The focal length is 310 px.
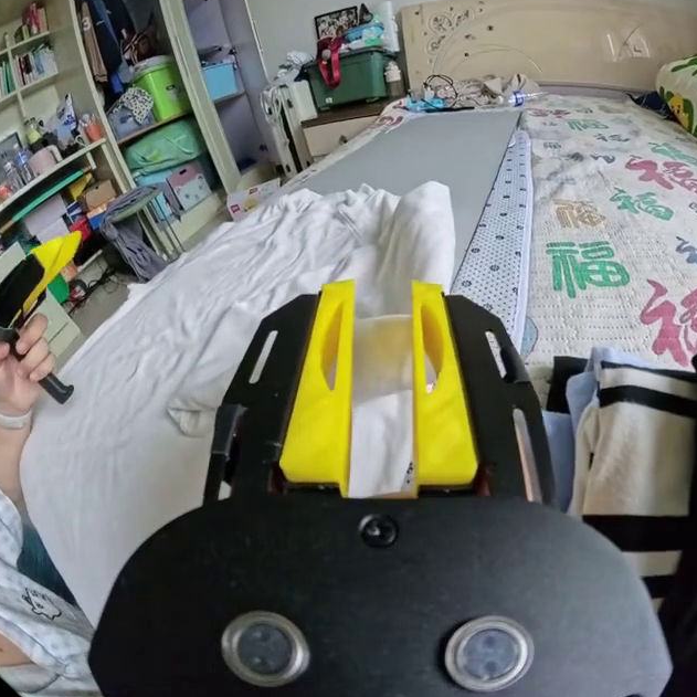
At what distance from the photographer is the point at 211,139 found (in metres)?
1.696

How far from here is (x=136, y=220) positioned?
1.466 meters

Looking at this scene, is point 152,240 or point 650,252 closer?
point 650,252

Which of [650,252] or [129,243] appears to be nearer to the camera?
[650,252]

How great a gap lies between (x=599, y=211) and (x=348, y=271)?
0.380m

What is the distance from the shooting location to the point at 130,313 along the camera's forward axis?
1.465ft

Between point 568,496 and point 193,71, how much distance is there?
254.3cm

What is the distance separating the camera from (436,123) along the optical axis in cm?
87.1

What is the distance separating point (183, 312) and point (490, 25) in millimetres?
2009

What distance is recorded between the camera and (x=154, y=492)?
22.6 cm

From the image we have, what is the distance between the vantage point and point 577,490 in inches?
5.00

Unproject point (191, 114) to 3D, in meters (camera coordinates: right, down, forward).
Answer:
(-1.171, -1.561, 1.646)

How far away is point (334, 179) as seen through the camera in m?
0.657

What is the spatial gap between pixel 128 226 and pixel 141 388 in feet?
5.451

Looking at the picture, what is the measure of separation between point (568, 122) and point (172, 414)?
4.060 feet

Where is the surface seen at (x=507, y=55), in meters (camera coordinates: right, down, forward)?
(0.840, -1.557, 1.044)

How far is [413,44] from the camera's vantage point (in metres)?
1.212

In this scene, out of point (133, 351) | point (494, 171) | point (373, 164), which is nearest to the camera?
point (133, 351)

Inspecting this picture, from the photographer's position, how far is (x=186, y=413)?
0.275 meters

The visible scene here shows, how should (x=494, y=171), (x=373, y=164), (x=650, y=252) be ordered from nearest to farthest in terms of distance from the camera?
1. (x=650, y=252)
2. (x=494, y=171)
3. (x=373, y=164)

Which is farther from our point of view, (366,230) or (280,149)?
(280,149)

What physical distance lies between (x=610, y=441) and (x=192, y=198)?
251.1cm

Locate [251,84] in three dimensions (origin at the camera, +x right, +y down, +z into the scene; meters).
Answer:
(-0.839, -1.995, 1.815)
